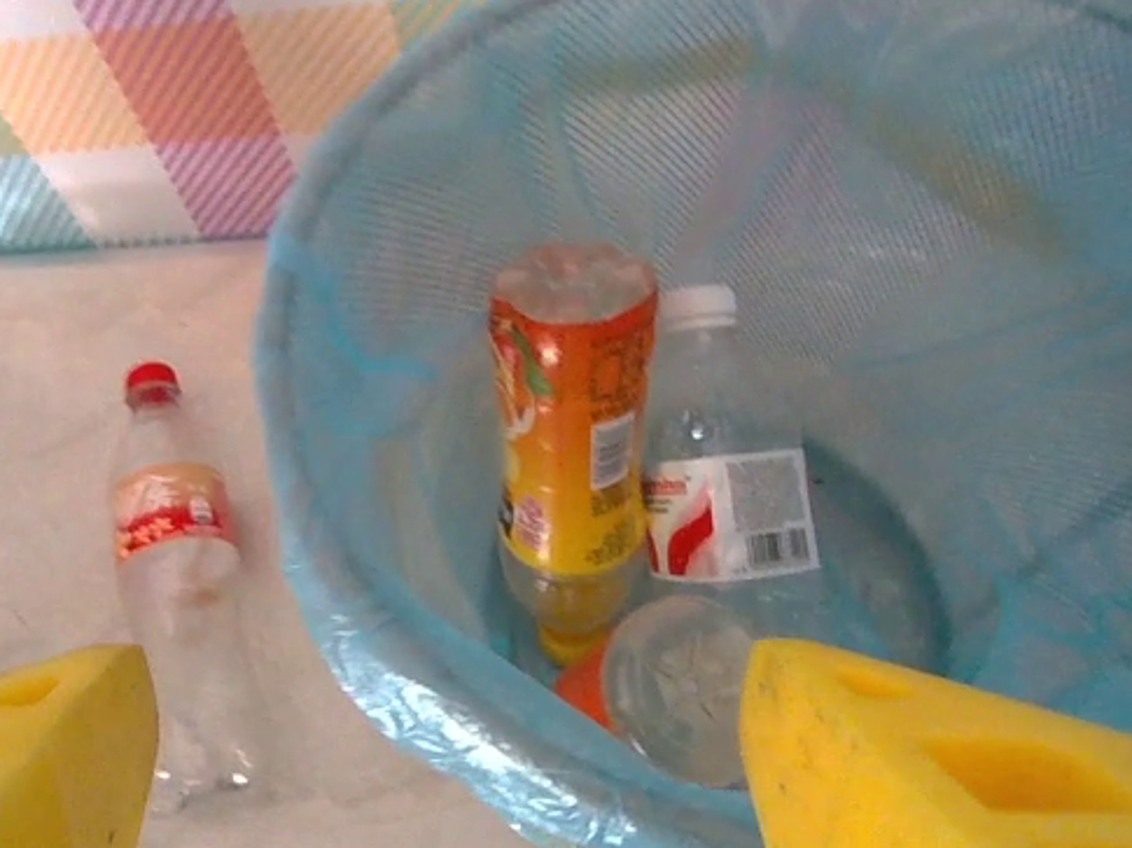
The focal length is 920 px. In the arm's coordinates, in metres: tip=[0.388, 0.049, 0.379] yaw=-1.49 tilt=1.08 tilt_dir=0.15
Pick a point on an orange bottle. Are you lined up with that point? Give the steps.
Orange bottle: at (573, 412)
Spot straight below the gripper: (511, 825)
Error right in the picture ≈ 0.023 m
Error up in the picture ≈ 0.138 m
Picture right, in the arm's axes = (cos(yaw), sin(yaw)) = (cos(-1.49), sin(-1.49)) = (0.081, -0.997)
Picture up, in the arm's axes = (-sin(yaw), cos(yaw)) = (0.997, 0.081)
Move = error right · picture right + error up · picture up = 0.023 · (0.081, -0.997) + 0.138 · (0.997, 0.081) = (0.139, -0.012) m
Goal = tip + move = (0.388, 0.049) + (0.139, -0.012) = (0.527, 0.037) m
Distance to move = √(0.139² + (-0.012)²) = 0.140 m
Lined up (within 0.02 m)? 0.140 ≥ 0.02, so no
